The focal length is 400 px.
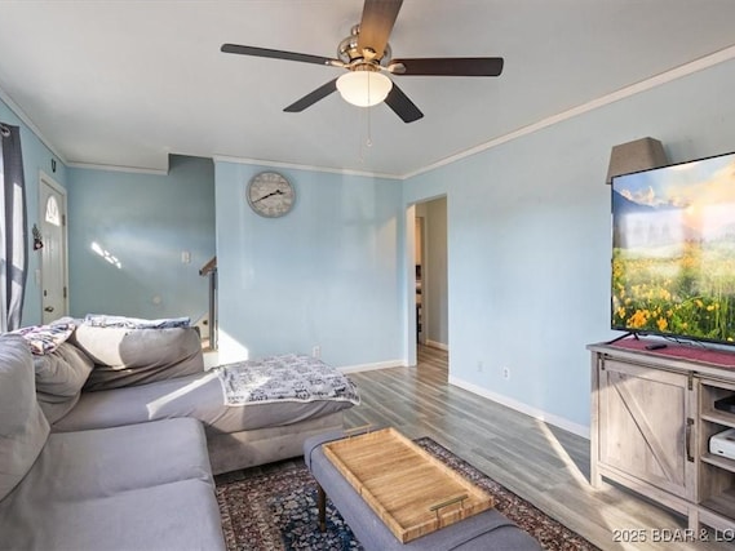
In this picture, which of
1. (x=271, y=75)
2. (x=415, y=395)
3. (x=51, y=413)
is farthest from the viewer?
(x=415, y=395)

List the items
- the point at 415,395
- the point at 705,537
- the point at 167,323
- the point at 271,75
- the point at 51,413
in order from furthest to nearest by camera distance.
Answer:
the point at 415,395 → the point at 167,323 → the point at 271,75 → the point at 51,413 → the point at 705,537

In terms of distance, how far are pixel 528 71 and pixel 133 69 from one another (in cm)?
234

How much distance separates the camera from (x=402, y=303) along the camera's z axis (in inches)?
203

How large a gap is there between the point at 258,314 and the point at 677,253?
373 centimetres

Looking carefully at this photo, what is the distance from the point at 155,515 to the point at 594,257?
9.55ft

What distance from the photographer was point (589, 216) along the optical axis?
9.39ft

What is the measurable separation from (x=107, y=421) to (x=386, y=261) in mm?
3456

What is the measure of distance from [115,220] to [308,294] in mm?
2583

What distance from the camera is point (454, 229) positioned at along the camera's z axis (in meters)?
4.28

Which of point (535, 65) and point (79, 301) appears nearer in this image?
point (535, 65)

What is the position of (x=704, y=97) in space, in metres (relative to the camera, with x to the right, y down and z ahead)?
(1.94, -1.03, 2.23)

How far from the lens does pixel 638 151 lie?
90.9 inches

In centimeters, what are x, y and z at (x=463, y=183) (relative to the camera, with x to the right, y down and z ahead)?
(99, -95, 411)

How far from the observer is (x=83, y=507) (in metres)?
1.37

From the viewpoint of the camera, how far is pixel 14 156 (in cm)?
272

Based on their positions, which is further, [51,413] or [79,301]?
[79,301]

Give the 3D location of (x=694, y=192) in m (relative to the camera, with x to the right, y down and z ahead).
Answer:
(1.66, -0.42, 1.97)

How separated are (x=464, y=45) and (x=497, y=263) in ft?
6.77

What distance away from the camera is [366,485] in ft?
5.03

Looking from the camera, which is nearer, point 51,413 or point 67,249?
point 51,413

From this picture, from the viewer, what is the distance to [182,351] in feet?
9.51

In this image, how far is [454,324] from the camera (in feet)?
14.2
